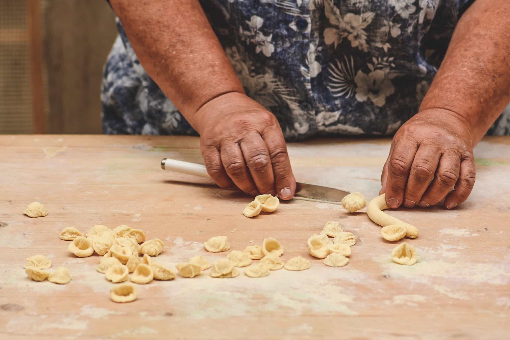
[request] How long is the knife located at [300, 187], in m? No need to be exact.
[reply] 0.20 meters.
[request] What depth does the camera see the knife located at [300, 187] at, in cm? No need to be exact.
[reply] 84 centimeters.
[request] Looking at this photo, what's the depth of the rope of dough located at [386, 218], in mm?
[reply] 752 millimeters.
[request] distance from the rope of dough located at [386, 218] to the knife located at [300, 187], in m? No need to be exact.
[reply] 0.12 meters.
